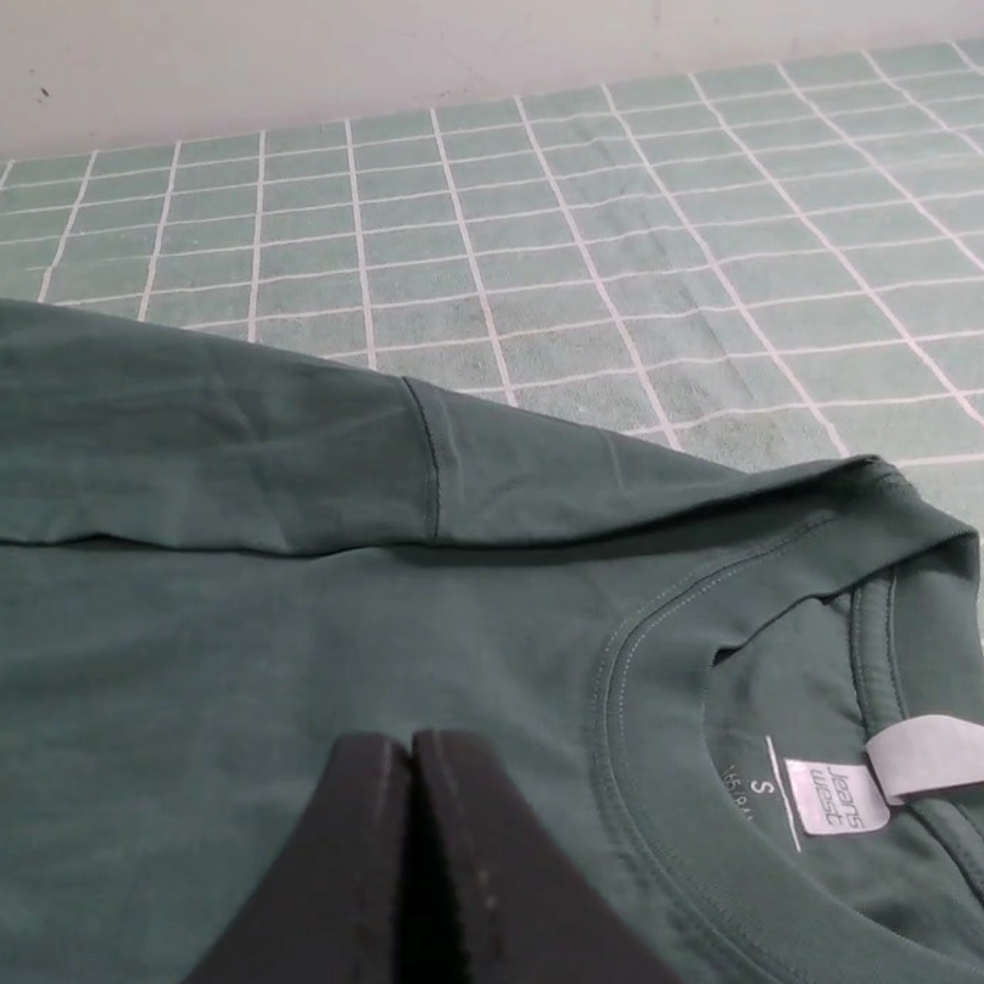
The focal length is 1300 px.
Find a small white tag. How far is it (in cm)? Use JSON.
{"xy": [841, 806], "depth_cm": 29.5}
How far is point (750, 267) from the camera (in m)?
0.536
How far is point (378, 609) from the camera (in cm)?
37.0
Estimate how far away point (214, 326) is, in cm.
53.7
